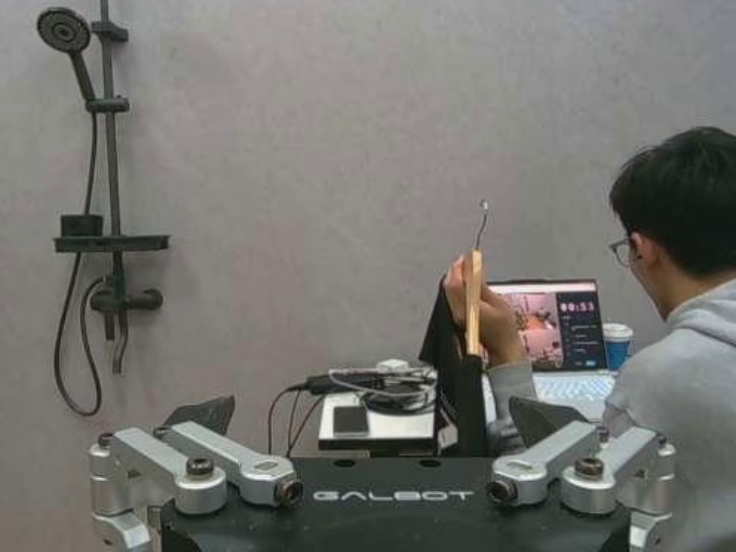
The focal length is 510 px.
measured depth of pixel (612, 73) (m): 1.47
pixel (158, 340) distance to camera (m): 1.48
range to pixel (205, 229) (m): 1.45
estimated depth of pixel (242, 257) (m): 1.46
Euclidean distance pixel (278, 144) to pixel (242, 257) (m): 0.34
